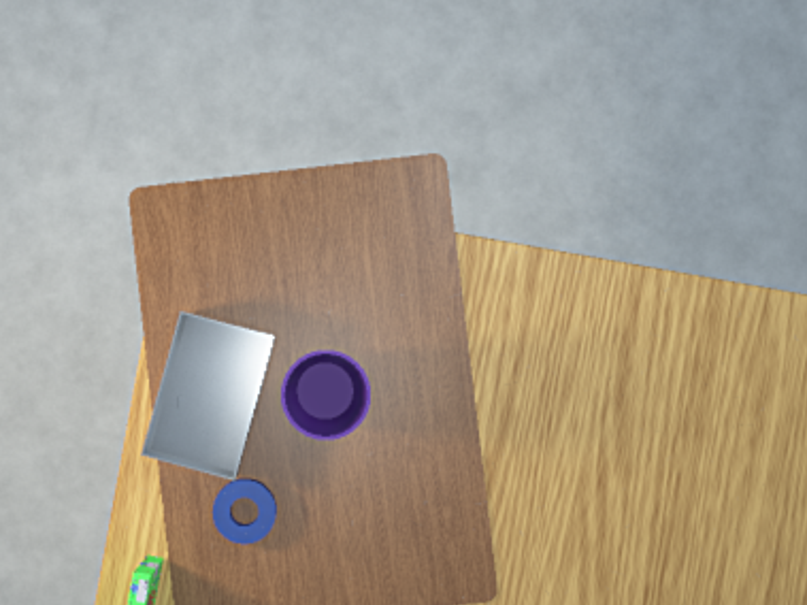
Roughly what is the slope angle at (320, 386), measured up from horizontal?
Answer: Approx. 0°
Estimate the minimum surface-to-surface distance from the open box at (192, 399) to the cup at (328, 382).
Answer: Approx. 0.027 metres
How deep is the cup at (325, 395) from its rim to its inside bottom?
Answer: Approx. 0.104 metres
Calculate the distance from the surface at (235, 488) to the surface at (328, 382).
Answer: Approx. 0.157 metres
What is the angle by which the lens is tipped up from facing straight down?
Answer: Approx. 5°
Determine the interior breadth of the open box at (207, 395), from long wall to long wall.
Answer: Approx. 0.100 metres
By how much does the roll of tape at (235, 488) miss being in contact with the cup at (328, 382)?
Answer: Approx. 0.086 metres
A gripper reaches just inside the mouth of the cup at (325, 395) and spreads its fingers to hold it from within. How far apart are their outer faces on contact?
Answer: Approx. 0.084 metres
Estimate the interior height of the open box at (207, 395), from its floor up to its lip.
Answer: Approx. 0.048 metres
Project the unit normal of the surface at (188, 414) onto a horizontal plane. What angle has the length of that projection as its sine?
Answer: Approx. 0°
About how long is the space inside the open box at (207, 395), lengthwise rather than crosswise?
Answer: Approx. 0.156 metres
